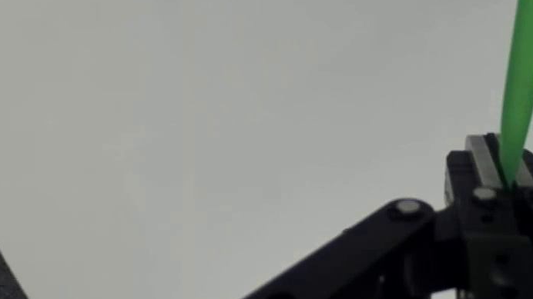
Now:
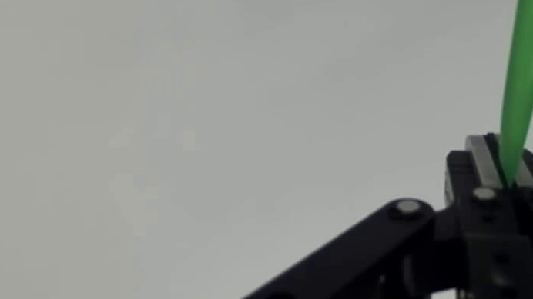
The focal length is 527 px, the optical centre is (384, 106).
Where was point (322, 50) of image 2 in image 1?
[313, 49]
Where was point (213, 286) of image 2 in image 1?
[231, 267]
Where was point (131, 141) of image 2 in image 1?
[144, 143]
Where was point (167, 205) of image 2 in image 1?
[182, 199]
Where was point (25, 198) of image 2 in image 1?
[51, 203]
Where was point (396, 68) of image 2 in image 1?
[381, 60]
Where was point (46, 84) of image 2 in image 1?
[61, 98]
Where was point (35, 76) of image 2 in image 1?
[50, 91]
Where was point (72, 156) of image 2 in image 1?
[91, 161]
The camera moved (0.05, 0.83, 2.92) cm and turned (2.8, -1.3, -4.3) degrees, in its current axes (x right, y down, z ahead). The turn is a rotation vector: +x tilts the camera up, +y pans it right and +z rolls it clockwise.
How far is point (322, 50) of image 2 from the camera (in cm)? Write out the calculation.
Same point in image 1: (313, 49)
Lens distortion: small
With the camera's turn undone = (313, 49) rotated by (-2.8, 1.3, 4.3) degrees = (329, 70)
Disparity in y = 70 - 50 = 20 px
Pixels from centre = 70 - 106 = -36 px
Depth = (focal length · move down - pixels from centre · move ahead) / disparity = (527 · 0.83 - (-36) · 2.92) / 20 = (437.41 - (-105.12)) / 20 = 542.53 / 20 = 27.1 cm
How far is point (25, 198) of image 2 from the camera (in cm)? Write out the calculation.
Same point in image 1: (51, 203)
Lens distortion: small
With the camera's turn undone = (51, 203) rotated by (-2.8, 1.3, 4.3) degrees = (57, 203)
Disparity in x = 57 - 25 = 32 px
Pixels from centre = 57 - 384 = -327 px
Depth = (focal length · move right - pixels from centre · move ahead) / disparity = (527 · 0.05 - (-327) · 2.92) / 32 = (26.35 - (-954.84)) / 32 = 981.19 / 32 = 30.7 cm
